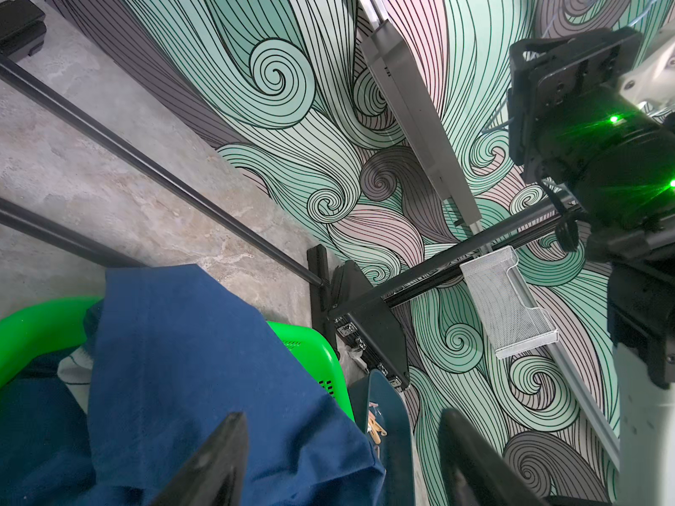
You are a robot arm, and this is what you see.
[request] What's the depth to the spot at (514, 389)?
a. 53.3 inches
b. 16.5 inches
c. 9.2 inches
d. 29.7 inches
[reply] d
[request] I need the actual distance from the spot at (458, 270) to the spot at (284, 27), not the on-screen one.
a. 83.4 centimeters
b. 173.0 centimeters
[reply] a
